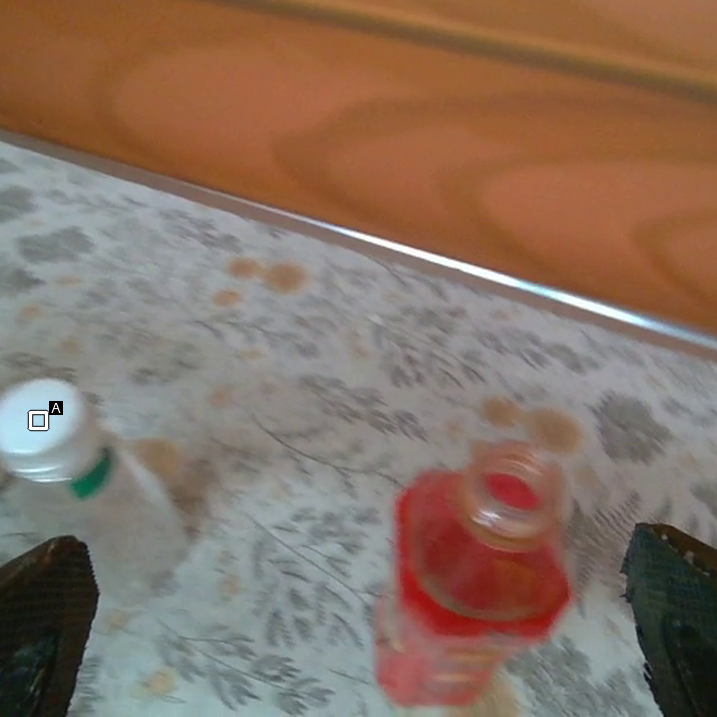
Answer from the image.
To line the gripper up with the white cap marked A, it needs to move 13.1 centimeters left.
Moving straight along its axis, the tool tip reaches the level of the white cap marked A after 13.1 centimeters.
